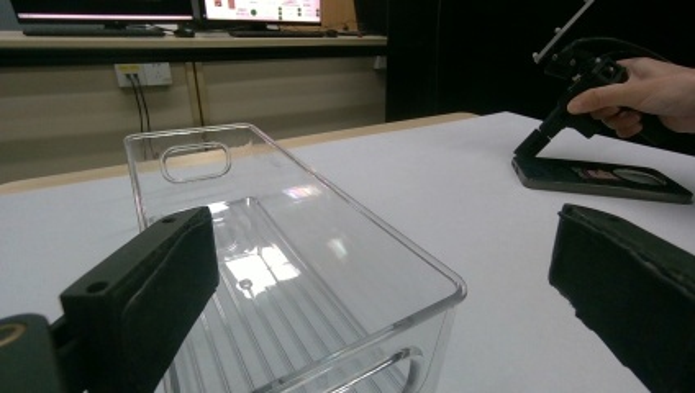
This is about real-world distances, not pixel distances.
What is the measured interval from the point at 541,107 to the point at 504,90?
0.183 meters

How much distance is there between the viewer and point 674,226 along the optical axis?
0.321m

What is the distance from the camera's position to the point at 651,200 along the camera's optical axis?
367 mm

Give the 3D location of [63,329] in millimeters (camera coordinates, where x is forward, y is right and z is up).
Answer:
(55, -45, -21)

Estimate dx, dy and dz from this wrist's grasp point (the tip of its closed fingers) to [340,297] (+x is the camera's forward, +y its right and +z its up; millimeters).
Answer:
(111, -14, -56)

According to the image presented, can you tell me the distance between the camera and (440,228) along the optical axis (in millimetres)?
309

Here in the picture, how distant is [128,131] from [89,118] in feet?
0.421

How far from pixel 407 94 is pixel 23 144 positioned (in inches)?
56.26

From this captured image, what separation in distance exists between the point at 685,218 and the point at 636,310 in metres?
0.376

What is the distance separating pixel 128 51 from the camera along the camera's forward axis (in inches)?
36.98

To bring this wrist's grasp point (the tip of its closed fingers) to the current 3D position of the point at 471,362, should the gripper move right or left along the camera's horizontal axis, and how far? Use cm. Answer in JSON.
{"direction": "right", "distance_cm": 5.5}

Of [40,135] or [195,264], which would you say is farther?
[40,135]

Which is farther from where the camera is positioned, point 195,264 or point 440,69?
point 440,69

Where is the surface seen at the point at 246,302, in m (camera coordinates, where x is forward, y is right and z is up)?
(0.224, -0.064, -0.067)

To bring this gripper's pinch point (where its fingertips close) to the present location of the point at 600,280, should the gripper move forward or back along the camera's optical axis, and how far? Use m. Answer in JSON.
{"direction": "back", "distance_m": 0.038}

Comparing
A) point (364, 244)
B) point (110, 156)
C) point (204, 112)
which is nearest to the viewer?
point (364, 244)

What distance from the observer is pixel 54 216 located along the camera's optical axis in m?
0.313

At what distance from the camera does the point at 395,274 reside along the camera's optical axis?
6.44 inches

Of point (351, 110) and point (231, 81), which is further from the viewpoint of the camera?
point (351, 110)

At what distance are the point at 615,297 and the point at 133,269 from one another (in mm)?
93

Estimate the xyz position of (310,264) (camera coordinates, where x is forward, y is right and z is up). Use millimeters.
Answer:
(254, -26, -49)

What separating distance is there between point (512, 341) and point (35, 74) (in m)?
1.507

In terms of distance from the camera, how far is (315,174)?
8.51 inches

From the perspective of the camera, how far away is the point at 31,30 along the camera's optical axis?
4.315ft

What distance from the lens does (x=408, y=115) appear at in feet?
5.419

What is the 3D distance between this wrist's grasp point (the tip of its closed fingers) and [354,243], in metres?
0.081

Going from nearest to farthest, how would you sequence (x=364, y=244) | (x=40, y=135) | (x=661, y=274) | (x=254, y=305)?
(x=661, y=274), (x=364, y=244), (x=254, y=305), (x=40, y=135)
